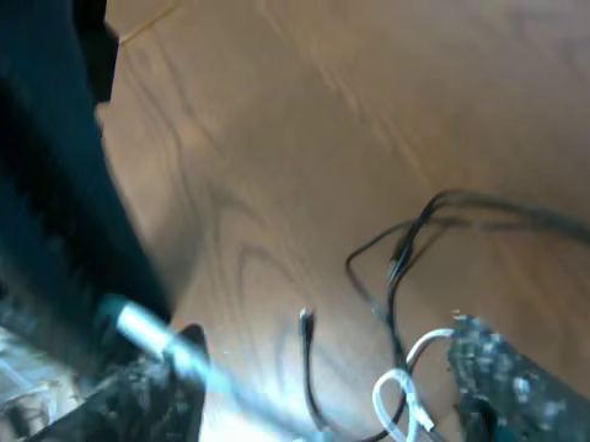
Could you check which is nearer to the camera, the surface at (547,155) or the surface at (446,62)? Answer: The surface at (547,155) is closer to the camera.
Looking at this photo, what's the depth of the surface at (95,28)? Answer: Estimated at 127 mm.
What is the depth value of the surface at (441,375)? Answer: It's roughly 358 mm from the lens.
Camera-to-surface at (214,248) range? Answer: Looks like 513 mm.
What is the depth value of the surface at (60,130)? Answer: Roughly 82 mm.
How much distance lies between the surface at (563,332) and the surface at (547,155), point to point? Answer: approx 187 mm
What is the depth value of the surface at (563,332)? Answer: The surface at (563,332) sits about 337 mm away.
